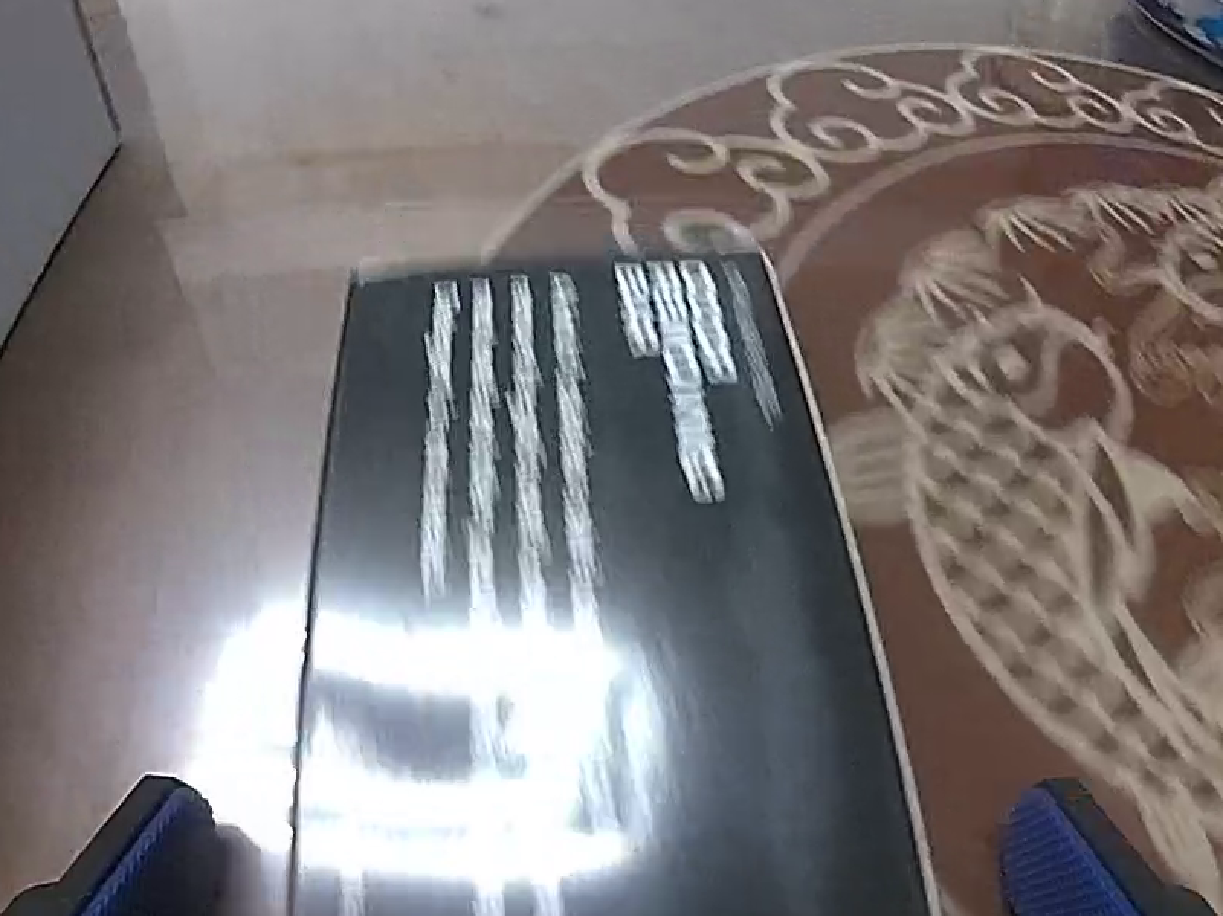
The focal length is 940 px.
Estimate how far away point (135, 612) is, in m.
0.128
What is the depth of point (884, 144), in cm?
19.5
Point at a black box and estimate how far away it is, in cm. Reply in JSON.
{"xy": [606, 799], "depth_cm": 7.9}
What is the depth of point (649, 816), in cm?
7.8
